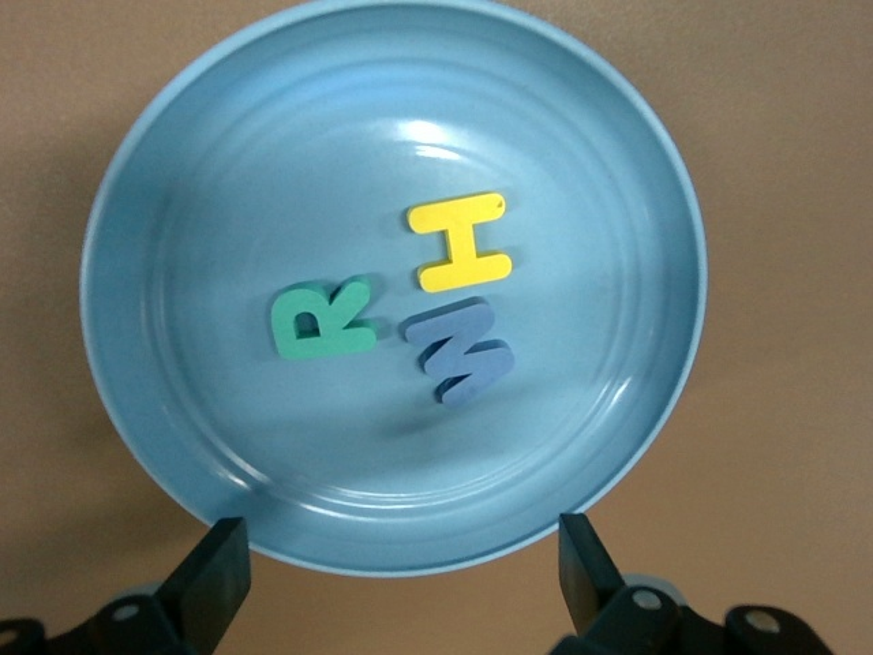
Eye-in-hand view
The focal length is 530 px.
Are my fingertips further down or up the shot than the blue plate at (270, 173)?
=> down
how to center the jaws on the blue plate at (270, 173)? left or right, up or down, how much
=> 4.1 centimeters left / 10.7 centimeters up
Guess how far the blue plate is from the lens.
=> 16.3 centimeters
